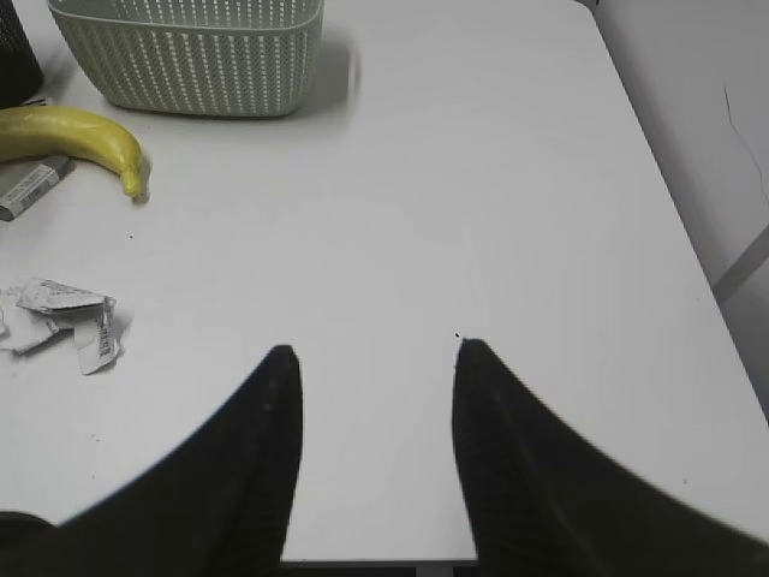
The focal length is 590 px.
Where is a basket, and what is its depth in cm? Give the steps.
Pixel: (183, 57)
Opposite edges: (76, 58), (316, 58)
Span in pixels = 316 − 76 = 240 px
True span ≈ 18.6 cm
Distance from the camera = focal length × true span / span in pixels = 590 × 18.6 / 240 = 45.7 cm
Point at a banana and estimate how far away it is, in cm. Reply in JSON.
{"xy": [33, 131], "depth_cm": 44.9}
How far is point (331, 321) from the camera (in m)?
0.394
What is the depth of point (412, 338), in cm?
39.1
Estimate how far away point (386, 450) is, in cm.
34.4
